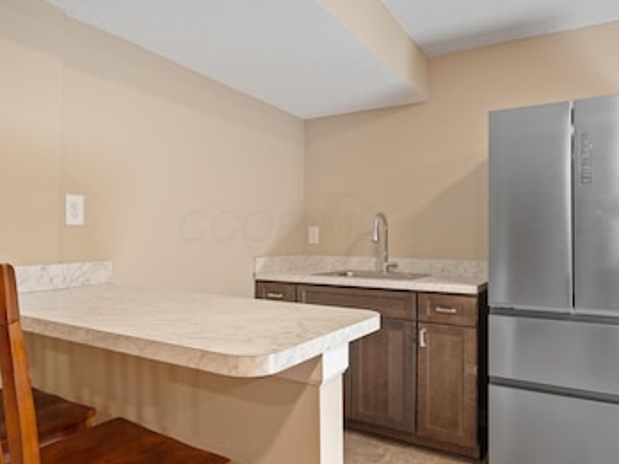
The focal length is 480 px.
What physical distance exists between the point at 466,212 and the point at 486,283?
1.92 feet

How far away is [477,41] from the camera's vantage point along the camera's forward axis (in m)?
2.96

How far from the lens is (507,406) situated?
2305mm

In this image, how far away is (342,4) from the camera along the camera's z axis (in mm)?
2057

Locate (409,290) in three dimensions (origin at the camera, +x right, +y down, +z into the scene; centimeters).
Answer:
(54, 32, 261)

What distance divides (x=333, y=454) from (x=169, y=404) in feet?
1.74

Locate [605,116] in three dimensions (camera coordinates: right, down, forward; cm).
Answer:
(127, -50, 210)

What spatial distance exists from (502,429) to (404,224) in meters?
1.40

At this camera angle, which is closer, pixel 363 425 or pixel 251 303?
pixel 251 303

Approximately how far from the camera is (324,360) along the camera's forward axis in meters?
1.12

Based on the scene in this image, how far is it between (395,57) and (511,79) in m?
0.81

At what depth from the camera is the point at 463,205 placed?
10.1 feet

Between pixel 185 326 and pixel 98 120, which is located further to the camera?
pixel 98 120

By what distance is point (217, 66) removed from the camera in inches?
100

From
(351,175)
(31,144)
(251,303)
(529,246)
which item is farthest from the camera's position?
(351,175)

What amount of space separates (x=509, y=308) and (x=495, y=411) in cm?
50

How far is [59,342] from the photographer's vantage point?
1.71 metres

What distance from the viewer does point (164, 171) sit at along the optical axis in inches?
95.8

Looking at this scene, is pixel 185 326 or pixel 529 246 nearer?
pixel 185 326

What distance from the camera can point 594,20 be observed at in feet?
8.82

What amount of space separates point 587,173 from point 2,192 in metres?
2.39

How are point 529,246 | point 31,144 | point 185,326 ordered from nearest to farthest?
point 185,326, point 31,144, point 529,246

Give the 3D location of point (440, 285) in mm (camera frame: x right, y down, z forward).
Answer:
(677, 277, 2529)
